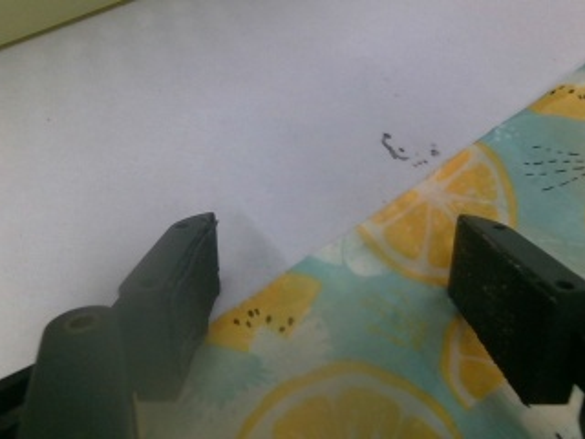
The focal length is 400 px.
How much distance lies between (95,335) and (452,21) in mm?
170

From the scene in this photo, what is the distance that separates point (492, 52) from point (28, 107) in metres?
0.173

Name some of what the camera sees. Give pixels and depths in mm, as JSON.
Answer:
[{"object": "cloth", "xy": [553, 183], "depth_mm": 118}]

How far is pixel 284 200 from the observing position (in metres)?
0.121

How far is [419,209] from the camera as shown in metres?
0.117

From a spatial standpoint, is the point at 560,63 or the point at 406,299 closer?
the point at 406,299

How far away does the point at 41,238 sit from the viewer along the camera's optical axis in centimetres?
11.6

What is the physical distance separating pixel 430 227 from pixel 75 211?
10.6 centimetres

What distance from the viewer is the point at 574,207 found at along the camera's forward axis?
0.373 feet

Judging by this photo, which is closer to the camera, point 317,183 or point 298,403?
point 298,403

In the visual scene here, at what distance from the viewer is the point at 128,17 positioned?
163 mm

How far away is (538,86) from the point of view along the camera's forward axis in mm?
141

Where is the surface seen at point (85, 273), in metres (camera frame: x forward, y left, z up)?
(0.111, 0.058, -0.015)

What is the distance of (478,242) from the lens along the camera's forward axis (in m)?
0.080

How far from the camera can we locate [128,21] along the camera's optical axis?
0.532 ft

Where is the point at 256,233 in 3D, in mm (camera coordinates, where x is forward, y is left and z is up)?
(116, 10, -4)

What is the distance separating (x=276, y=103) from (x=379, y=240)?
0.062 m

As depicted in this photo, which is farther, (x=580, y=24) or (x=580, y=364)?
(x=580, y=24)
